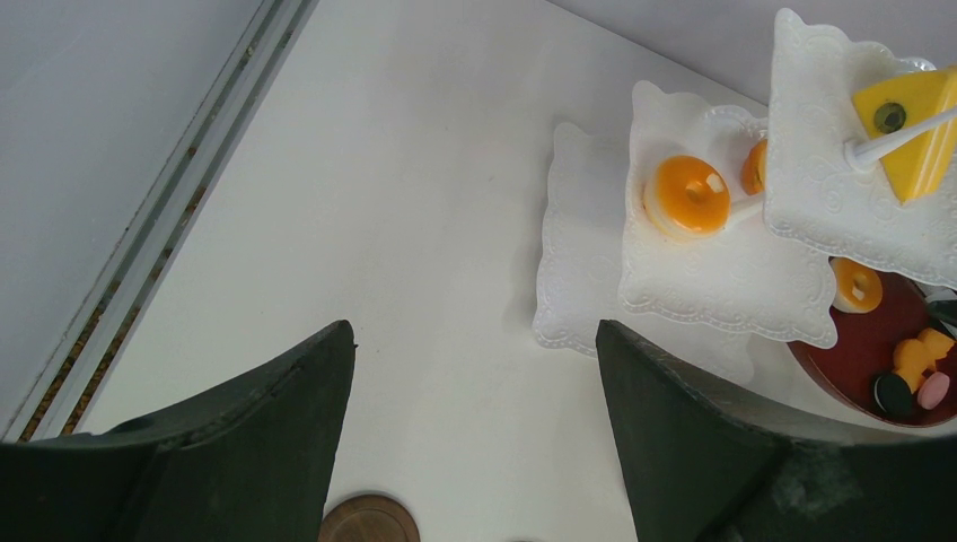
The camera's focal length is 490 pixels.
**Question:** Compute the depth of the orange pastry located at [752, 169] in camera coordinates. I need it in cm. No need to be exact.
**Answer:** 39

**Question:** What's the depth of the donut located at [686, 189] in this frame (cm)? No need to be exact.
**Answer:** 37

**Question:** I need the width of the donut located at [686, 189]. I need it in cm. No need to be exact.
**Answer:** 7

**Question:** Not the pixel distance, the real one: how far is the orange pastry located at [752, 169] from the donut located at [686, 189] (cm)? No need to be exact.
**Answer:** 7

